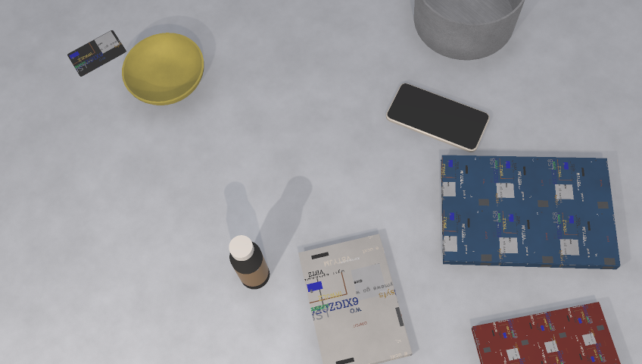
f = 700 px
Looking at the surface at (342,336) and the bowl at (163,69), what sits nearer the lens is the surface at (342,336).
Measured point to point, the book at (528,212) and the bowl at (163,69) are 61.3 cm apart.
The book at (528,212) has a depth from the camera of 99.8 cm.
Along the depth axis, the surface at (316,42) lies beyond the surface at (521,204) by 15.2 cm.
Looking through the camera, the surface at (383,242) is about 101.0 cm away.
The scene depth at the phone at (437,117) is 107.7 cm.
